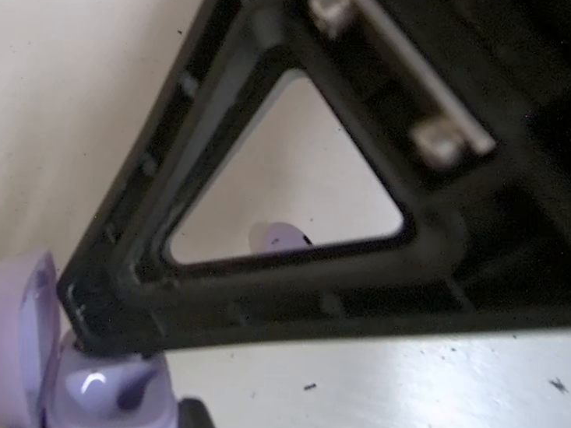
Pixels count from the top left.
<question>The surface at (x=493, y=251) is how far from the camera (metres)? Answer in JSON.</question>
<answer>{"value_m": 0.072}</answer>
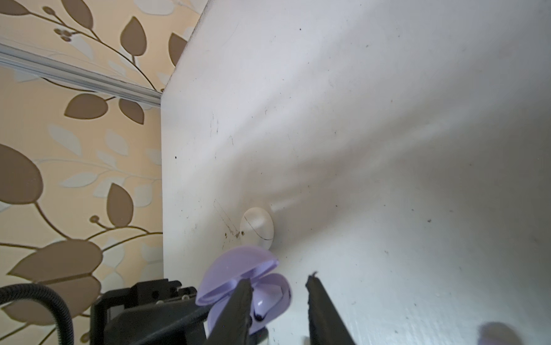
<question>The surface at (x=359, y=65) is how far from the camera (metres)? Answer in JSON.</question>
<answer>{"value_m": 0.175}</answer>
